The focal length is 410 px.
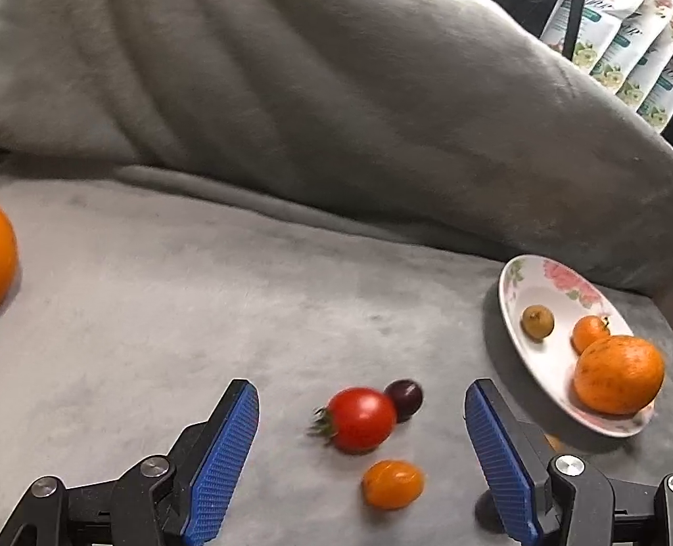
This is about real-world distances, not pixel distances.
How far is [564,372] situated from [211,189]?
1.009 feet

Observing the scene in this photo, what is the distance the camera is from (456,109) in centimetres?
24.6

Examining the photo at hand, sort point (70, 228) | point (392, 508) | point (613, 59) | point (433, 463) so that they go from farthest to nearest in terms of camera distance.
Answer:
1. point (613, 59)
2. point (70, 228)
3. point (433, 463)
4. point (392, 508)

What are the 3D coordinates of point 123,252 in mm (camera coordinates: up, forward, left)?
(13, 222, 130)

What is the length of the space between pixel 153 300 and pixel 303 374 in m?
0.093

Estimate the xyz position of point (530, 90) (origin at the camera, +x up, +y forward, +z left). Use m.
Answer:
(0.131, 0.241, -0.134)

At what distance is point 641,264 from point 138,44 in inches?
22.33

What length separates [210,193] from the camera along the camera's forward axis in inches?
11.10

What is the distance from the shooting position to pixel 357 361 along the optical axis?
229mm

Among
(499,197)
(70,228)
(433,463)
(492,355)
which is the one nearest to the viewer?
(433,463)

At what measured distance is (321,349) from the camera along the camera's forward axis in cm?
22.6

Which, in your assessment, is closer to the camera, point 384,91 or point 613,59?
point 384,91

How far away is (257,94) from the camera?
23.2cm

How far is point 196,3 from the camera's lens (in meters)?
0.189

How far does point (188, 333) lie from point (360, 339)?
0.101m

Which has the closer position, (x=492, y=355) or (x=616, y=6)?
(x=492, y=355)

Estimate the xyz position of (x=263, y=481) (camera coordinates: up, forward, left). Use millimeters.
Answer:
(-92, 161, 34)

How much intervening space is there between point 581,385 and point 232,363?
23.8cm

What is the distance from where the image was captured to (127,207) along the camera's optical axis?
249 mm

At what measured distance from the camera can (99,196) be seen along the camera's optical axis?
246 millimetres

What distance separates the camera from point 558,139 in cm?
27.0

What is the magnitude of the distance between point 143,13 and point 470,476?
1.081ft

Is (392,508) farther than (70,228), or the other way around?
(70,228)
